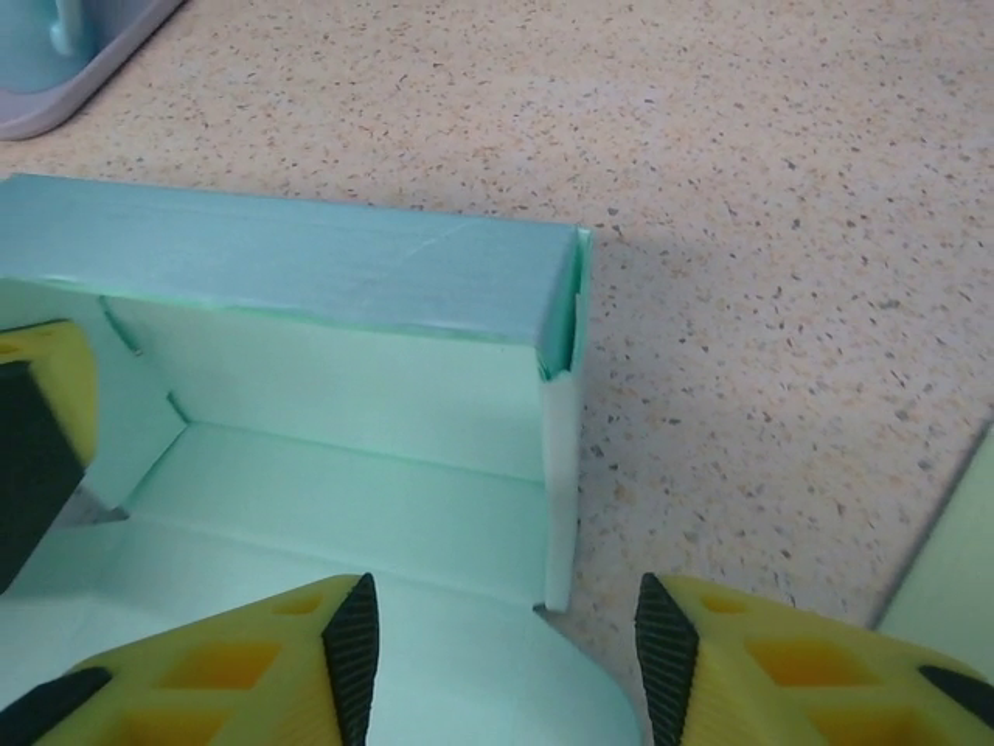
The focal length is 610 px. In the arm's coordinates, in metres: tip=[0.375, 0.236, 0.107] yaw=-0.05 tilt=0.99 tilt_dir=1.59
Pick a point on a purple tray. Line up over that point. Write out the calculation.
Purple tray: pixel (115, 30)
Going straight down, the gripper lands at: (540, 663)
Error right in the picture ≈ -0.234 m
Error up in the picture ≈ 0.333 m
Picture right, in the arm's axes = (cos(yaw), sin(yaw)) = (cos(-0.05), sin(-0.05)) = (0.999, -0.050)
Picture up, in the arm's axes = (-sin(yaw), cos(yaw)) = (0.050, 0.999)
Move = error right × picture right + error up × picture up = -0.234 × (0.999, -0.050) + 0.333 × (0.050, 0.999) = (-0.217, 0.344) m
Goal = tip + move = (0.375, 0.236) + (-0.217, 0.344) = (0.158, 0.580) m
Distance to move = √((-0.217)² + 0.344²) = 0.407 m
Lined up already (within 0.02 m)? 0.407 ≥ 0.02, so no
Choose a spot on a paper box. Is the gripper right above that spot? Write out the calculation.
Paper box: pixel (339, 387)
Going straight down, the gripper lands at: (540, 663)
Error right in the picture ≈ -0.057 m
Error up in the picture ≈ 0.073 m
Picture right, in the arm's axes = (cos(yaw), sin(yaw)) = (cos(-0.05), sin(-0.05)) = (0.999, -0.050)
Picture up, in the arm's axes = (-sin(yaw), cos(yaw)) = (0.050, 0.999)
Move = error right × picture right + error up × picture up = -0.057 × (0.999, -0.050) + 0.073 × (0.050, 0.999) = (-0.053, 0.076) m
Goal = tip + move = (0.375, 0.236) + (-0.053, 0.076) = (0.322, 0.312) m
Distance to move = √((-0.053)² + 0.076²) = 0.093 m
Lined up (within 0.02 m)? 0.093 ≥ 0.02, so no
